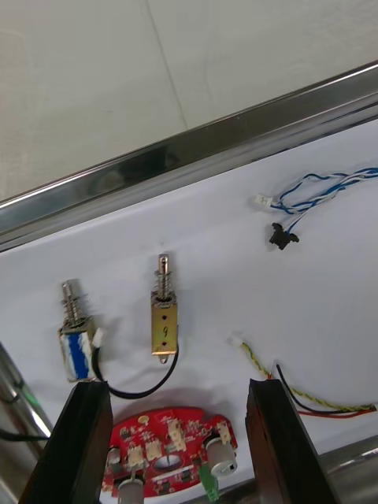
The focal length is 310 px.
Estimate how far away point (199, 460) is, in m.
0.197
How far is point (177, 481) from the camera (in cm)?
20.5
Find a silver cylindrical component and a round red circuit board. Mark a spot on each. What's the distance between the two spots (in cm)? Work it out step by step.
Silver cylindrical component: at (220, 459), depth ≈ 17.6 cm
Round red circuit board: at (167, 450), depth ≈ 18.5 cm
Difference across the image ≈ 3.1 cm
Depth difference = 18.5 - 17.6 = 0.9 cm
Distance = √(difference across the image² + depth difference²) = √(3.1² + 0.9²) = 3.2 cm
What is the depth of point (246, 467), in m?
0.213
